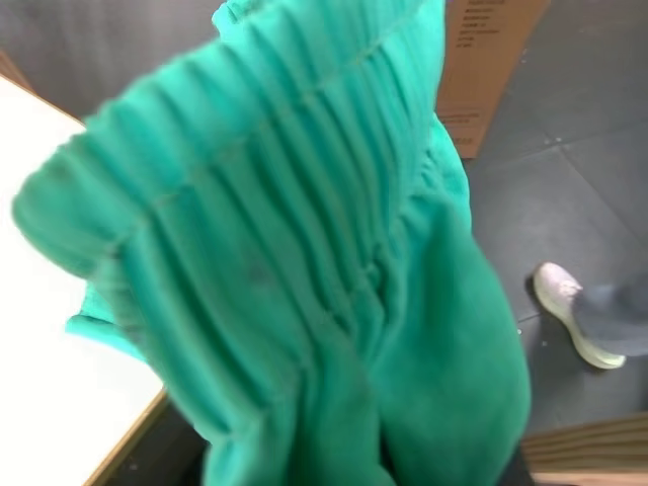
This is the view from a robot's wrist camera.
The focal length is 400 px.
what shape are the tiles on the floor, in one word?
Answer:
rectangular
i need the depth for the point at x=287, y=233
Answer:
Roughly 6.6 cm from the viewpoint.
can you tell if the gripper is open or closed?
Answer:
no, the gripper's jaws can't be clearly seen in this photo.
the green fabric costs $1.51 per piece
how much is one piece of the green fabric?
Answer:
it's $1.51 per piece.
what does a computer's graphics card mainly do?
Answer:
it renders images and video so they can be shown on a screen.
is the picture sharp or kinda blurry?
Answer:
a bit blurry up close
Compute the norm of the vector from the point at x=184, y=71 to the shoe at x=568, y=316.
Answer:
About 100.3 cm, straight-line.
